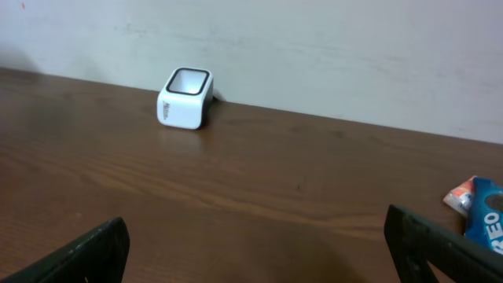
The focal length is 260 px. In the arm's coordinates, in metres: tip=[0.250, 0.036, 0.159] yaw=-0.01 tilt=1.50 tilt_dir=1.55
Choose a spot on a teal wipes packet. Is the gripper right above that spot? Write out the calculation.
Teal wipes packet: at (484, 221)
Going straight down, the gripper lands: below the picture
Error right in the picture ≈ 0.291 m
Error up in the picture ≈ 0.153 m
Picture right, in the arm's axes = (cos(yaw), sin(yaw)) = (cos(-0.01), sin(-0.01)) = (1.000, -0.010)
Picture up, in the arm's axes = (-sin(yaw), cos(yaw)) = (0.010, 1.000)
Move = error right × picture right + error up × picture up = 0.291 × (1.000, -0.010) + 0.153 × (0.010, 1.000) = (0.293, 0.150) m
Goal = tip + move = (0.250, 0.036) + (0.293, 0.150) = (0.543, 0.186) m
Length of the move = √(0.293² + 0.150²) = 0.329 m
Lined up (within 0.02 m)? 0.329 ≥ 0.02, so no
